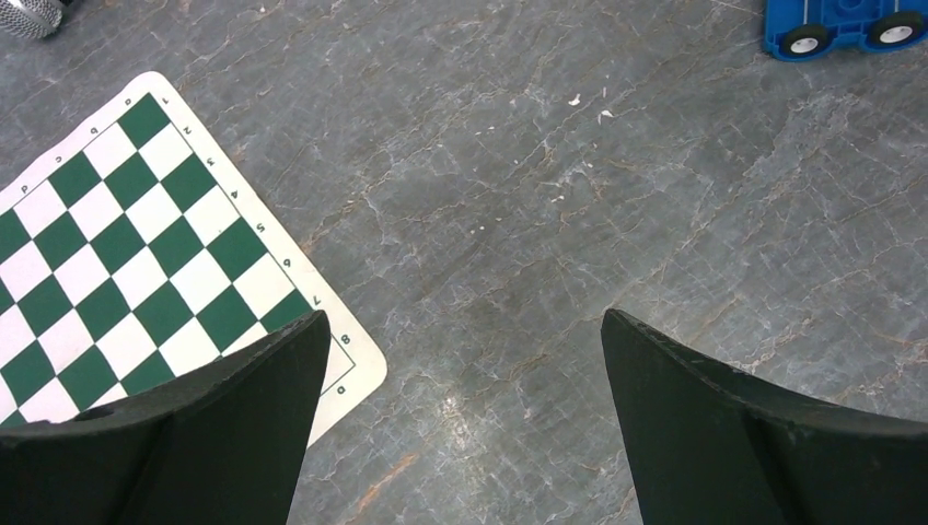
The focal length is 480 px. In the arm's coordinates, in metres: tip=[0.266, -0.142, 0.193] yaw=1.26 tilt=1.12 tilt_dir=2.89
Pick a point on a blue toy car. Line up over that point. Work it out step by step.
Blue toy car: at (813, 26)
Where the gripper would land: (501, 353)
Gap right in the picture: about 0.212 m
Gap up in the picture: about 0.209 m
Picture right, in the arm's axes = (cos(yaw), sin(yaw)) = (cos(1.26), sin(1.26)) = (0.306, 0.952)
Picture up, in the arm's axes = (-sin(yaw), cos(yaw)) = (-0.952, 0.306)
Move = gap right * picture right + gap up * picture up = 0.212 * (0.306, 0.952) + 0.209 * (-0.952, 0.306) = (-0.134, 0.266) m
Target = tip + move = (0.266, -0.142) + (-0.134, 0.266) = (0.132, 0.124) m
Length of the move = sqrt((-0.134)^2 + 0.266^2) = 0.298 m
Lined up before the move (within 0.02 m)? 0.298 >= 0.02, so no
